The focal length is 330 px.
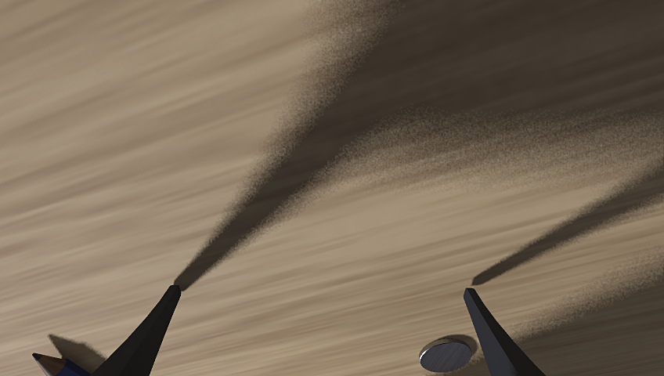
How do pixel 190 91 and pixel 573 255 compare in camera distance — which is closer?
pixel 190 91

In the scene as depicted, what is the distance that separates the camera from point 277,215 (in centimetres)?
9.6

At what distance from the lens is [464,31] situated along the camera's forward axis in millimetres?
71

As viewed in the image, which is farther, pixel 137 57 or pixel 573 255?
pixel 573 255

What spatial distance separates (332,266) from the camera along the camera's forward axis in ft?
0.352

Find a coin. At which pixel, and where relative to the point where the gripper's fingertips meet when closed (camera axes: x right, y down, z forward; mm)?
(445, 355), offset (47, 32, 20)

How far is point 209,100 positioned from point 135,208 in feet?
0.132

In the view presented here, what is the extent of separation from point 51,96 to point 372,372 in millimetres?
143

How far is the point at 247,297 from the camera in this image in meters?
0.114

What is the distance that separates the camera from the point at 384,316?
0.121 metres

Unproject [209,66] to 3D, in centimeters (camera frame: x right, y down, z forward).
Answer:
(-2.7, -2.7, 7.4)

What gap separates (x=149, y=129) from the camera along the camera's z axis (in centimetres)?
8.1

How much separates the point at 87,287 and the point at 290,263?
0.222ft

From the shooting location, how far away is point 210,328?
0.122 meters

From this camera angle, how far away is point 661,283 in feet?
0.379

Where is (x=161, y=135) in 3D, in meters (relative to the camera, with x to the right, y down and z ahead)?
(-0.042, -0.013, 0.082)

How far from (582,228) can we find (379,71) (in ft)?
0.263
